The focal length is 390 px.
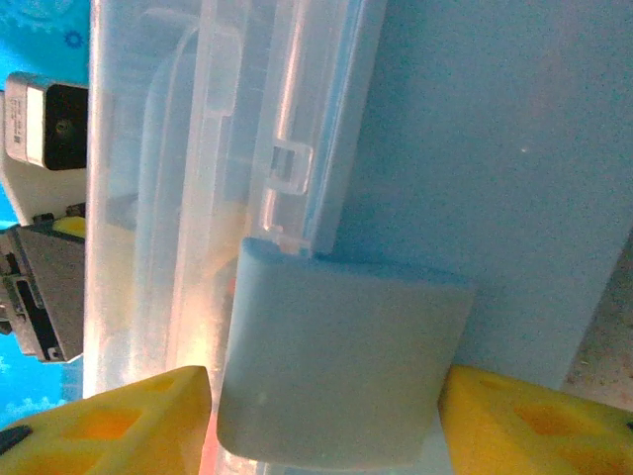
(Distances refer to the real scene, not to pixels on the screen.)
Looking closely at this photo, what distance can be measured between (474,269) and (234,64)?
0.223 ft

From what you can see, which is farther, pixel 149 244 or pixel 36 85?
pixel 36 85

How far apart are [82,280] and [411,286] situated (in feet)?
0.429

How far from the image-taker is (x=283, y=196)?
0.082m

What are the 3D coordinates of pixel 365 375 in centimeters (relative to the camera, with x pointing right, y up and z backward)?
(1.0, -2.8, -8.0)

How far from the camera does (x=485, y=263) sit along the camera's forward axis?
0.084 meters

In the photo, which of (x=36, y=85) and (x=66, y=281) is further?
(x=36, y=85)

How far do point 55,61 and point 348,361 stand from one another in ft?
2.630

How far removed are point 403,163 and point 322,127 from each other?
0.059 ft

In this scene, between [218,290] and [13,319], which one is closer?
[218,290]

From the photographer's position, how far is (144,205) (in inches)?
3.83

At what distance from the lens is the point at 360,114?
0.077m

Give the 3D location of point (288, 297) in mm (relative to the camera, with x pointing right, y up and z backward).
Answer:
(-6, -11, -73)

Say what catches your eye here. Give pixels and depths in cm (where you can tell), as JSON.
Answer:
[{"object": "clear tool case", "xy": [188, 148]}, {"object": "blue latch", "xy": [336, 346], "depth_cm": 7.6}]

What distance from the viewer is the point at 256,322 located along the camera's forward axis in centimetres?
7.4

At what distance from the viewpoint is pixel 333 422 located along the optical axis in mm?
82

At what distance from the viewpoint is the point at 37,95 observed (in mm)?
171

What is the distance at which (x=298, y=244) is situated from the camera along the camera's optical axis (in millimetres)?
81
